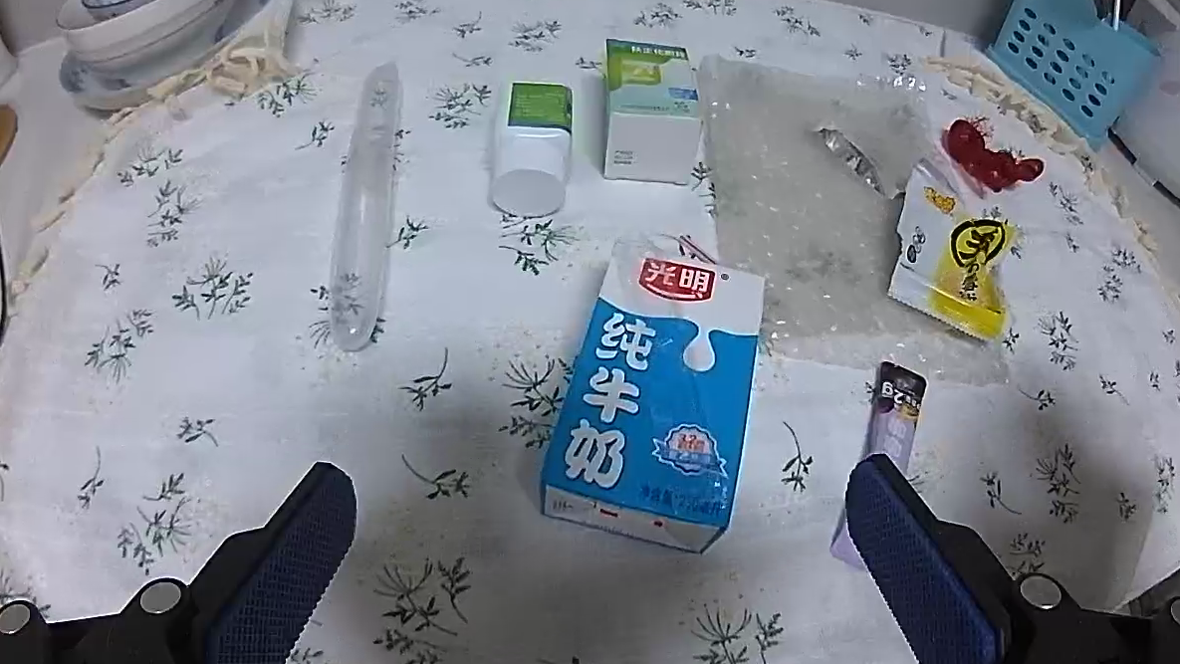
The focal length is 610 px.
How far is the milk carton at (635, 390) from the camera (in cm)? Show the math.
True size: about 6.3 cm
Opposite edges: (573, 375), (746, 419)
Apparent size = sqrt((746 - 573)^2 + (419 - 375)^2) = 179 px
Depth = focal length * true size / apparent size = 610 * 6.3 / 179 = 21.5 cm
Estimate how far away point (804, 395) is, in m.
0.264
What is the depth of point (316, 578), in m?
0.088
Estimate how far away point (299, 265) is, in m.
0.277
